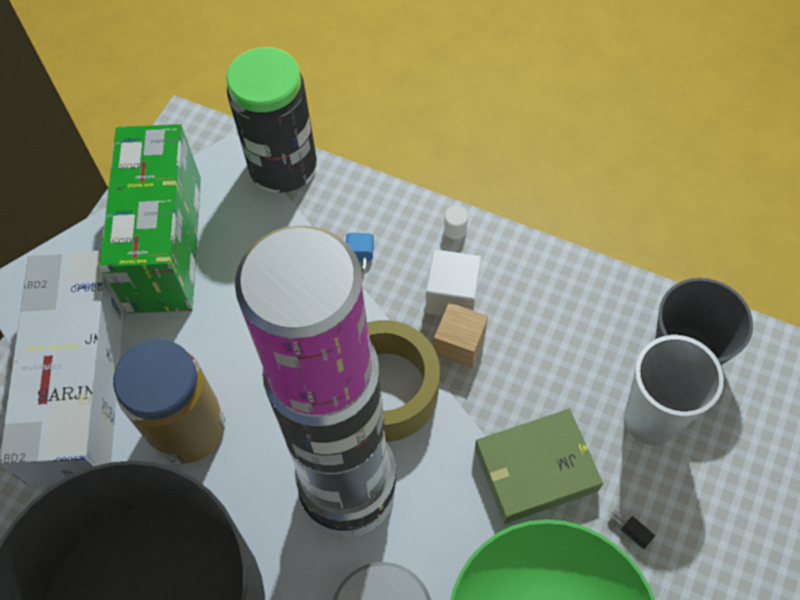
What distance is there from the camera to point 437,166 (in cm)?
185.2

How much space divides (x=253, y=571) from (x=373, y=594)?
102 millimetres

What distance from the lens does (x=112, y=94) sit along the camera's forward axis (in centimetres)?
194.8

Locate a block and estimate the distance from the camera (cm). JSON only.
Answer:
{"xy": [452, 281], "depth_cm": 89.9}

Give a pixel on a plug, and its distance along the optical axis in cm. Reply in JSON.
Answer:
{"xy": [632, 527], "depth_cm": 82.4}

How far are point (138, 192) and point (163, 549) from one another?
1.076 ft

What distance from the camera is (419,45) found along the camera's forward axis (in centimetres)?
199.1

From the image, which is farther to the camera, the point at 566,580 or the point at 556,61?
the point at 556,61

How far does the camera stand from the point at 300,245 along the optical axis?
0.497 metres

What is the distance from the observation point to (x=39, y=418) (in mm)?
820

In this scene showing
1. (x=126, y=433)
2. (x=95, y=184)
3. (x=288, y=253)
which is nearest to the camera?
(x=288, y=253)

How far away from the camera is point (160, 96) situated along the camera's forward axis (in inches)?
76.52

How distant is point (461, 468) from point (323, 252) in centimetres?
42.2

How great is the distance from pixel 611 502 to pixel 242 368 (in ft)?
1.199

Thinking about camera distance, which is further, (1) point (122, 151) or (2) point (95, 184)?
(2) point (95, 184)

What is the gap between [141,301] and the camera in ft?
3.017

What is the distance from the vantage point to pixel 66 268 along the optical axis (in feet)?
2.911

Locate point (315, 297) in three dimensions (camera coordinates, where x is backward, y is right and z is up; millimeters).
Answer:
(-483, -43, 1)

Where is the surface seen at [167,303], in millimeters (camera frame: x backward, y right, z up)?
(-926, -227, -3)
